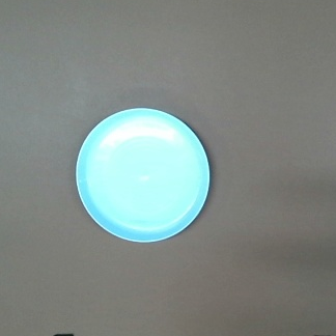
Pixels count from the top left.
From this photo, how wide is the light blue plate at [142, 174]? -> 7.4 inches
